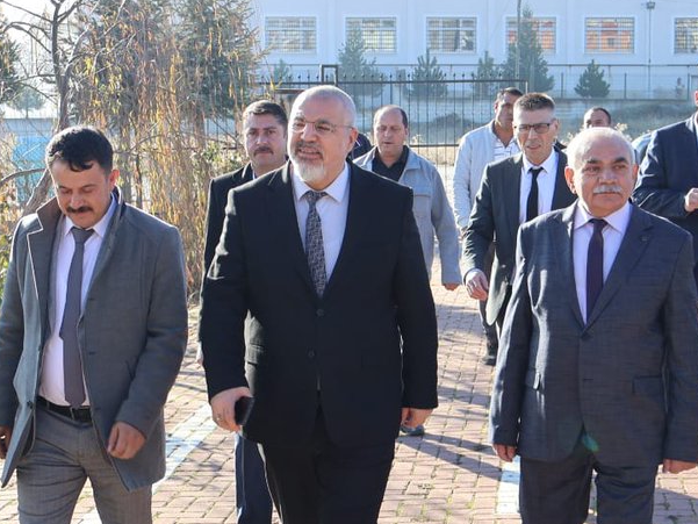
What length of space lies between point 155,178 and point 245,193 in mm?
10305

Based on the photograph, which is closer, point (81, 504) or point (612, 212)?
point (612, 212)

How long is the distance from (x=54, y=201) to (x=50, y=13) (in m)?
7.05

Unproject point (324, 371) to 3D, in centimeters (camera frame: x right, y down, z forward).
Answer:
(-8, 35, 469)

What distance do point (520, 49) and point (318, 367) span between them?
54285mm

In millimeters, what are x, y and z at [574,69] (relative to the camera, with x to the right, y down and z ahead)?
(9382, -8029, 60428)

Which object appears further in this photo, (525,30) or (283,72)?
(525,30)

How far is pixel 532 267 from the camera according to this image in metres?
5.10

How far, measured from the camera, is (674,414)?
191 inches

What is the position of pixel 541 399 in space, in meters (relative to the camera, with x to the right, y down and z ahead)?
(0.66, 0.47, 4.96)

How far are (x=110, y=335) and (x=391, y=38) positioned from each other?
57131 millimetres

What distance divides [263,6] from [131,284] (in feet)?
186

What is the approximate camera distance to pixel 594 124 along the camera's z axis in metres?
11.2

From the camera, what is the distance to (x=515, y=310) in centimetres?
517

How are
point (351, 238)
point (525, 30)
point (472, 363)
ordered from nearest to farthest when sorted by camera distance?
point (351, 238)
point (472, 363)
point (525, 30)

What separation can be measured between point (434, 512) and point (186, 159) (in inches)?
322

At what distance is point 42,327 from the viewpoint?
4.90 meters

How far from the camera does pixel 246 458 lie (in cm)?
650

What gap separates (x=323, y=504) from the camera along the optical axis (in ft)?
15.8

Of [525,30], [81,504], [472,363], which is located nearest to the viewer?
[81,504]

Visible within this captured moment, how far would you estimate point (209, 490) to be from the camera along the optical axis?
818 centimetres

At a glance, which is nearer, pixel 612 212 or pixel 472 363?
pixel 612 212

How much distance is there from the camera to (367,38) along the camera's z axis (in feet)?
200
